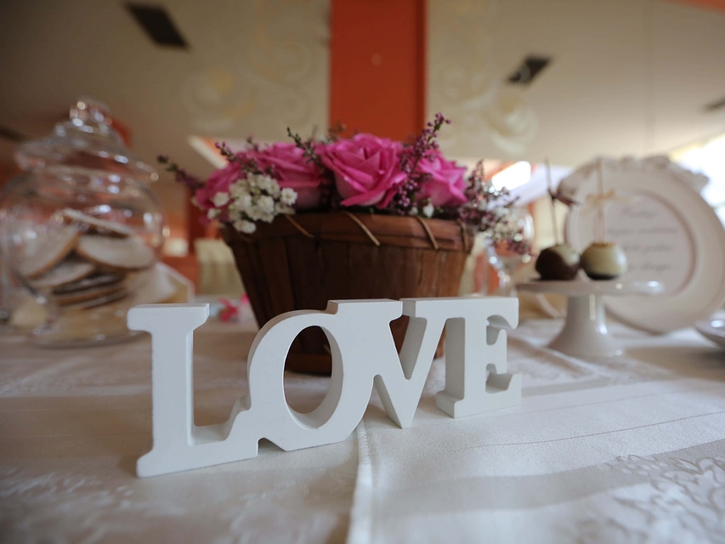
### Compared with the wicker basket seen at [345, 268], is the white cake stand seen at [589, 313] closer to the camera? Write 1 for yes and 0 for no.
0

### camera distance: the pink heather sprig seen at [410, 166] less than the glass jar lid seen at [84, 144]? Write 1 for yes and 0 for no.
1

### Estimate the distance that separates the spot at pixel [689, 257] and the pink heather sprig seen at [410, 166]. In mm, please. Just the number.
473

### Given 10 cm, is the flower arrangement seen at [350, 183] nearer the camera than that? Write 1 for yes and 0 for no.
0

